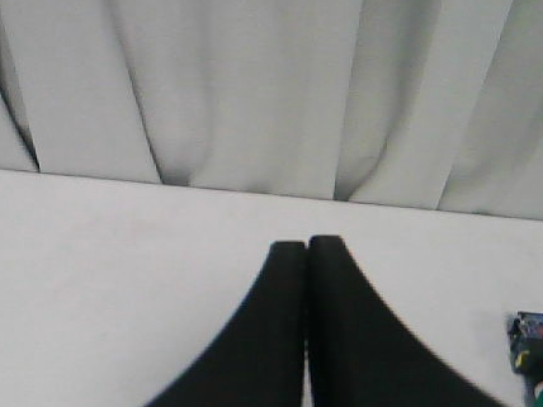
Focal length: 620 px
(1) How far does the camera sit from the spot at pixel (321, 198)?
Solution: Maybe 24 in.
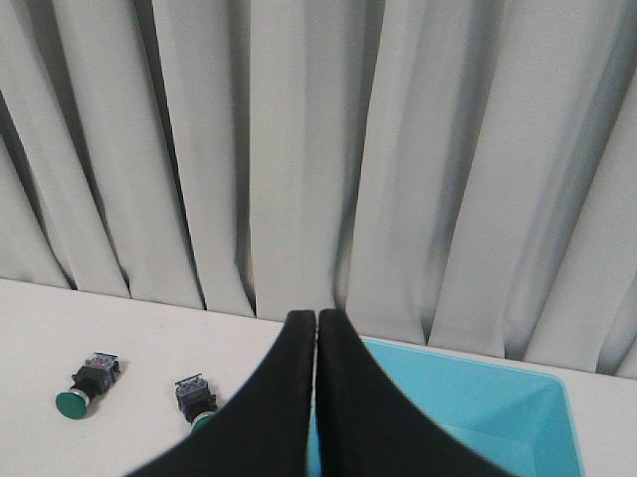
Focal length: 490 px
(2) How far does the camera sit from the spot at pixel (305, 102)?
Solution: Maybe 19 in.
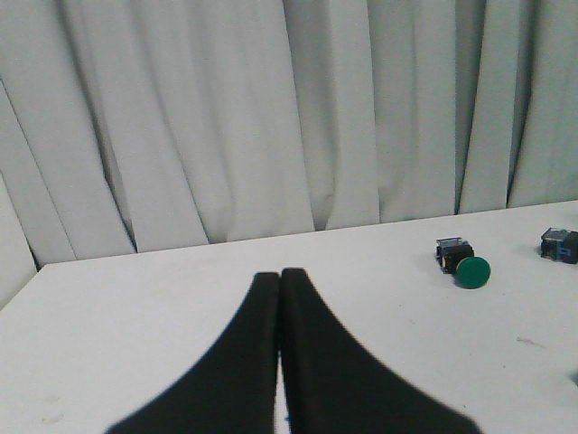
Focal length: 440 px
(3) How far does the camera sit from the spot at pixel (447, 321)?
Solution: Maybe 19 in.
